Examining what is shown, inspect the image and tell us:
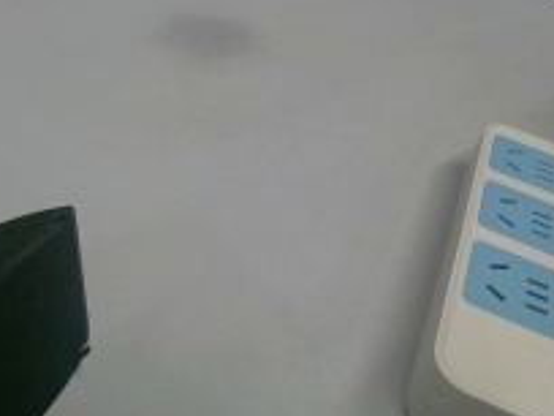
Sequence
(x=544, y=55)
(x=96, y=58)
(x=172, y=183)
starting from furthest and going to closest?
(x=544, y=55)
(x=96, y=58)
(x=172, y=183)

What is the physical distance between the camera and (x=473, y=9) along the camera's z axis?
1.590ft

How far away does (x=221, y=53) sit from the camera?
34.8cm

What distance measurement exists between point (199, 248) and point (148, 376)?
5.7 centimetres

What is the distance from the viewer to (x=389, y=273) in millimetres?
235

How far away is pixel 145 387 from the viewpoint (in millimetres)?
183

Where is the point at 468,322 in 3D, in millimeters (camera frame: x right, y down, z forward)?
(60, 36, 181)

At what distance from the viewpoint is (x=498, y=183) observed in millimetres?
242

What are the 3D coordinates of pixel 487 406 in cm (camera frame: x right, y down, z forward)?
(5.9, 5.5, 16.2)

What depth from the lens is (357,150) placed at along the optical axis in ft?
0.970

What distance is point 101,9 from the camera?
36.2 cm

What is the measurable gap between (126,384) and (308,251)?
87 mm

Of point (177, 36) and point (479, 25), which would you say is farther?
point (479, 25)

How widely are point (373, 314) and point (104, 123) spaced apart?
151 mm

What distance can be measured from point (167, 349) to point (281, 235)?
7.0 centimetres

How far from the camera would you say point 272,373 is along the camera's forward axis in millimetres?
194

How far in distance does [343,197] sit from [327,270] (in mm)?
47

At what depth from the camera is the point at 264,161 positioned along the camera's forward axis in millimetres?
276

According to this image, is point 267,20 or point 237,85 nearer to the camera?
point 237,85

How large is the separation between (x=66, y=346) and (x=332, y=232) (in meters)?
0.172

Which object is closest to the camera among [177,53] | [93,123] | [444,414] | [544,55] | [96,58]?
[444,414]

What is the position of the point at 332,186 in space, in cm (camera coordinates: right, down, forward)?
(2.6, -1.0, 27.1)

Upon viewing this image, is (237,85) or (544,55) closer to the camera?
(237,85)
